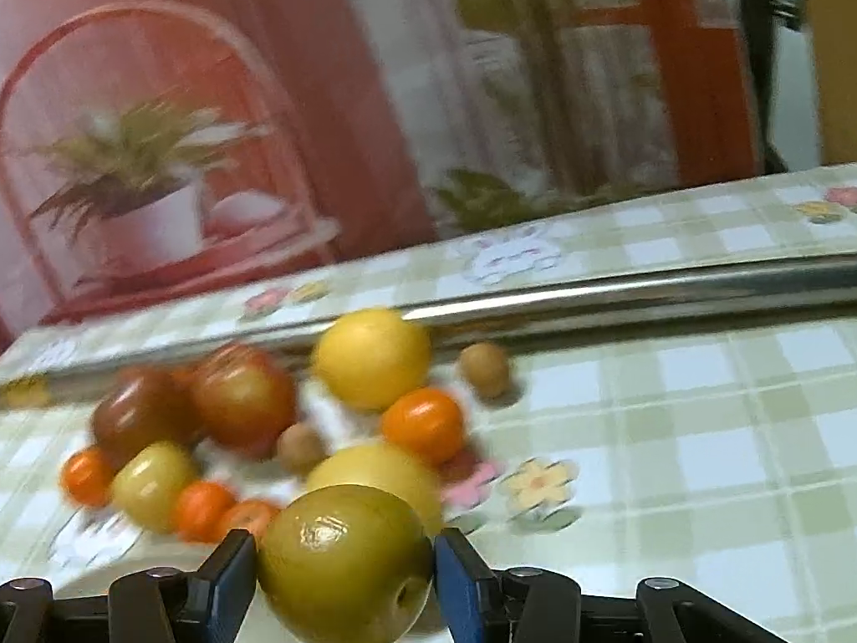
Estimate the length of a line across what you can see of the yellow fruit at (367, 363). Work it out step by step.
Real size ≈ 5.3 cm
Edge pixels: (335, 396), (409, 322)
Apparent size = √((409 − 335)² + (396 − 322)²) = 105 px
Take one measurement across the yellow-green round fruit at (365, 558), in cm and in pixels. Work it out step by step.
Real size ≈ 3.7 cm
Edge pixels: (272, 609), (420, 529)
Apparent size = √((420 − 272)² + (609 − 529)²) = 168 px
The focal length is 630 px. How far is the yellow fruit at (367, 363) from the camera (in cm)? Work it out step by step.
Distance = focal length × real size ÷ apparent size = 630 × 5.3 ÷ 105 = 31.8 cm
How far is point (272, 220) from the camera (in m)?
0.706
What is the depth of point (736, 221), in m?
0.351
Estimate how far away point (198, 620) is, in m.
0.097
